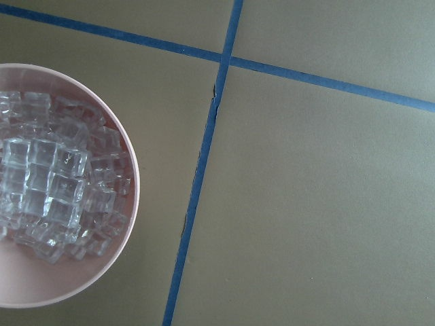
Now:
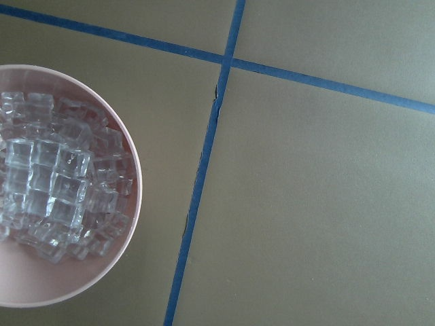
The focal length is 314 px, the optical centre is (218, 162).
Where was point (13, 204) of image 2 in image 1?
[10, 204]
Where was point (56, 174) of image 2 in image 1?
[53, 173]
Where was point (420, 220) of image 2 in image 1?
[420, 219]
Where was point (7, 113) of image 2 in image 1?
[4, 112]
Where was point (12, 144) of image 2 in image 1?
[9, 143]
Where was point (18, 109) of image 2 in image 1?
[14, 108]
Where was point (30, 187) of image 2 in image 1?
[28, 187]
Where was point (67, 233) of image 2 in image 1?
[65, 233]
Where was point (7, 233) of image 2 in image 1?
[5, 234]
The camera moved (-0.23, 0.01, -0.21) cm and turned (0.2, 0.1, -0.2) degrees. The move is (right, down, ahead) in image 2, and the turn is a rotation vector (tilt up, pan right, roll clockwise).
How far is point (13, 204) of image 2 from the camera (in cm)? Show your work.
In image 1: (10, 204)
Lens distortion: small
Corrected for the turn = (10, 204) rotated by (-0.2, -0.1, 0.2) degrees = (9, 204)
Parallax in x = 9 − 13 = -4 px, too small to triangulate
Depth by eye ≈ 29.9 cm
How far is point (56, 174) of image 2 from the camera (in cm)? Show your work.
In image 1: (53, 173)
Lens distortion: small
Corrected for the turn = (53, 173) rotated by (-0.2, -0.1, 0.2) degrees = (52, 174)
Parallax in x = 52 − 56 = -4 px, too small to triangulate
Depth by eye ≈ 29.9 cm
